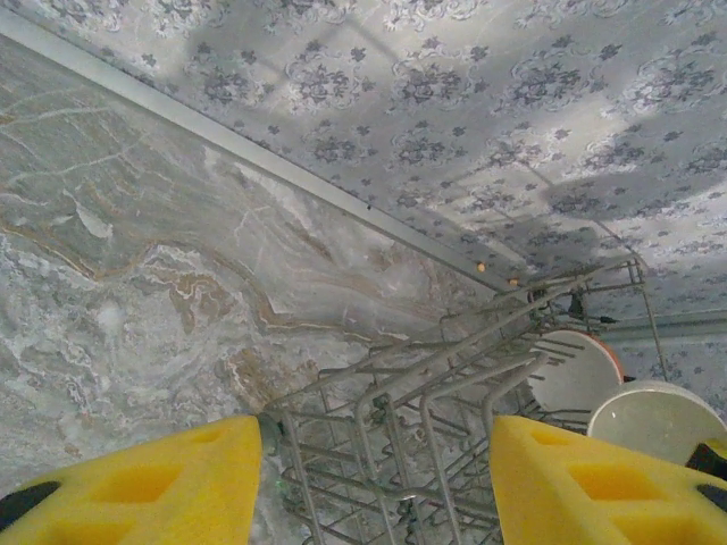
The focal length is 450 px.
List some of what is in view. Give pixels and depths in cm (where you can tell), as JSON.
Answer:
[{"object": "rack", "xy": [454, 393]}, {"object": "white bowl", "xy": [659, 420], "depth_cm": 42.8}, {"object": "orange-rimmed bowl", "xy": [574, 369], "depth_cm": 54.0}]

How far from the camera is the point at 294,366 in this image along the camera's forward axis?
0.41m

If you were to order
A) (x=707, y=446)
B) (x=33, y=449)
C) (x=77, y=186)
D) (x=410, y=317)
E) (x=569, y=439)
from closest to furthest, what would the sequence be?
(x=569, y=439) < (x=33, y=449) < (x=77, y=186) < (x=707, y=446) < (x=410, y=317)

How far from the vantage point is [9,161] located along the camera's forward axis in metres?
0.30

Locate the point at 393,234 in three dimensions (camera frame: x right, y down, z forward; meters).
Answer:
(0.030, -0.047, 0.543)

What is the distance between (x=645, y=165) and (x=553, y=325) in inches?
11.80

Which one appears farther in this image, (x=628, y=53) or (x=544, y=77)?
(x=544, y=77)

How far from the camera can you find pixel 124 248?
1.099 ft

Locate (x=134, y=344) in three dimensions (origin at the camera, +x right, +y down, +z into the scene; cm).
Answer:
(-17.3, 5.3, 32.7)

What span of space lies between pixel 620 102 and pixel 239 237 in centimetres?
33.0

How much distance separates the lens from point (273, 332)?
40.2 centimetres

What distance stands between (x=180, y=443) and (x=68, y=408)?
28.2 cm

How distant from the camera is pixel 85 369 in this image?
12.00 inches

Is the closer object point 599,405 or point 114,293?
point 114,293

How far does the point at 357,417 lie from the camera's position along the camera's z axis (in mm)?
244

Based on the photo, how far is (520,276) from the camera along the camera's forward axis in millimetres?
677

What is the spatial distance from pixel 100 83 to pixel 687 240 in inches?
24.35

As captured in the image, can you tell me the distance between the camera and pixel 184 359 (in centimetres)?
34.9
